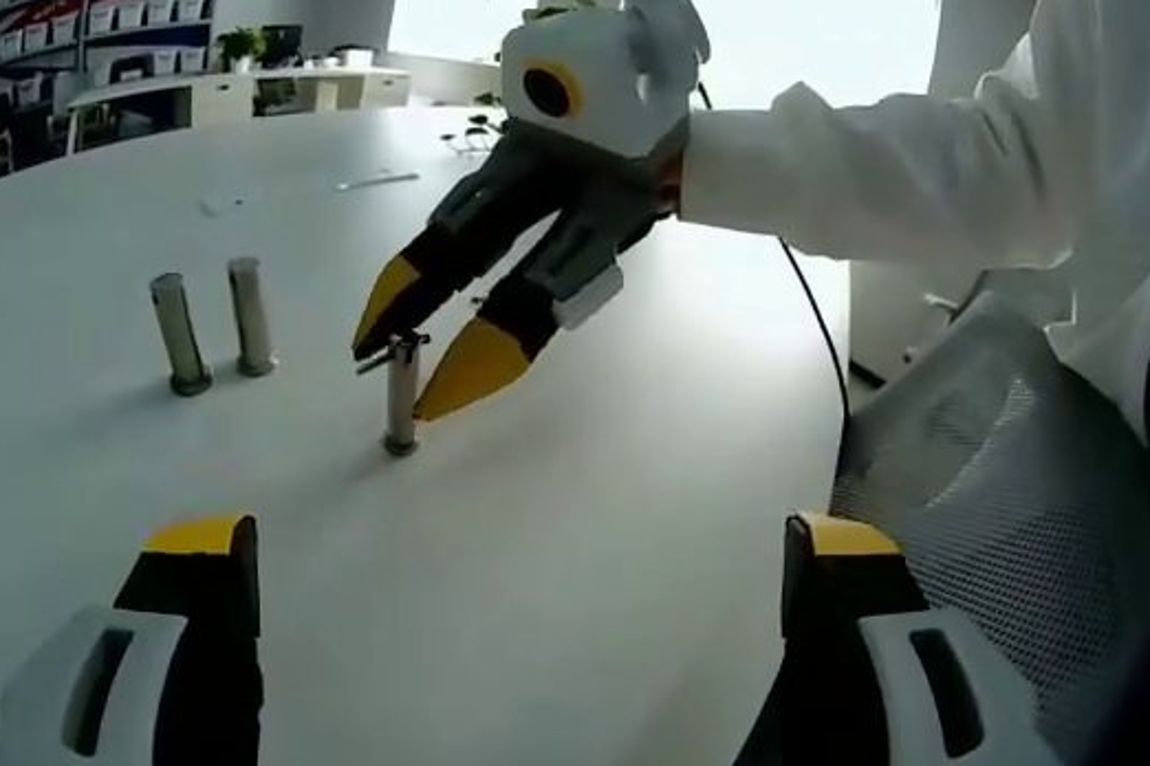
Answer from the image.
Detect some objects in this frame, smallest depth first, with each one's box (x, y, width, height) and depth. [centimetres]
- white desk: [66, 66, 344, 90]; 211.5 cm
- green potted plant: [216, 26, 51, 47]; 237.8 cm
- black computer monitor: [260, 24, 42, 44]; 289.0 cm
- white storage bin: [178, 46, 27, 27]; 342.9 cm

